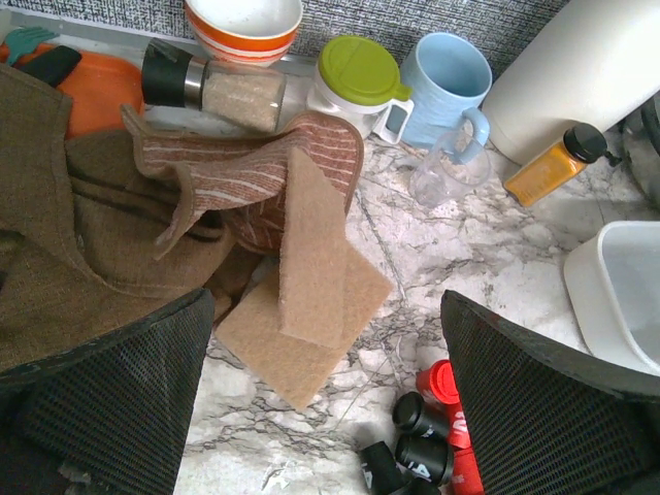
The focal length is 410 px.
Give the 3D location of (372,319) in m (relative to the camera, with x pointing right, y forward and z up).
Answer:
(0.041, 0.388, -0.067)

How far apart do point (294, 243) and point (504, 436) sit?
0.218 meters

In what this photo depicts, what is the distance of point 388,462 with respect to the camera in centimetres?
31.7

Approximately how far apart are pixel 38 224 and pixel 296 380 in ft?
0.724

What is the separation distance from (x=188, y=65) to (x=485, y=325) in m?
0.370

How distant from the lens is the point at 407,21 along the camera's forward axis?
1.632 ft

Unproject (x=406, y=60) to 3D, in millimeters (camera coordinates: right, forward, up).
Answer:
(81, 421, 198)

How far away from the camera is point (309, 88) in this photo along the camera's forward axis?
46.6 centimetres

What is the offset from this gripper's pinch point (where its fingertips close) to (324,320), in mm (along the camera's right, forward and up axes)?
(2, 175, -39)

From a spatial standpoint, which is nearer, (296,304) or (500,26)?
(296,304)

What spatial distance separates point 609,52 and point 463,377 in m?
0.414

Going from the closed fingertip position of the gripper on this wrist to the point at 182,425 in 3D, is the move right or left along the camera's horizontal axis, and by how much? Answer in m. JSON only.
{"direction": "left", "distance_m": 0.038}

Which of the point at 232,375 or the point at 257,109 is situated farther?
the point at 257,109

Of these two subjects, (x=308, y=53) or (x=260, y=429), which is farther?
(x=308, y=53)

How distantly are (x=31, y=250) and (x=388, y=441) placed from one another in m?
0.317

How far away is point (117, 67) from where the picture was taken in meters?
0.402

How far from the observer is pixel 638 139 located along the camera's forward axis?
55.1 cm

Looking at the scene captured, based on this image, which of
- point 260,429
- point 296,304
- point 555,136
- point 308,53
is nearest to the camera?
point 296,304

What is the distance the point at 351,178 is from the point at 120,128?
9.08 inches

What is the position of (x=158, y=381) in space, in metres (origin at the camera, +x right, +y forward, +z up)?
(-0.044, 0.103, -0.034)

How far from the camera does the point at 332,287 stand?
0.345 metres

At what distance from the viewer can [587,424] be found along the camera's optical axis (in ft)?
0.206

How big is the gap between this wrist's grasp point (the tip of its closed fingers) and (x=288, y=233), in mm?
146

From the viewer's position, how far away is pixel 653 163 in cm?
52.1

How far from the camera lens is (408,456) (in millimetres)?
327

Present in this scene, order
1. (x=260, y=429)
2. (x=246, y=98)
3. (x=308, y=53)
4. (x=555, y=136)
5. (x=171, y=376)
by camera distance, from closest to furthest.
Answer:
(x=171, y=376) → (x=260, y=429) → (x=246, y=98) → (x=555, y=136) → (x=308, y=53)

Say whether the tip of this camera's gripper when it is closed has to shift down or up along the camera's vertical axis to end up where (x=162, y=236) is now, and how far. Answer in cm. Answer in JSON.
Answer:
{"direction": "up", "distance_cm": 2.6}
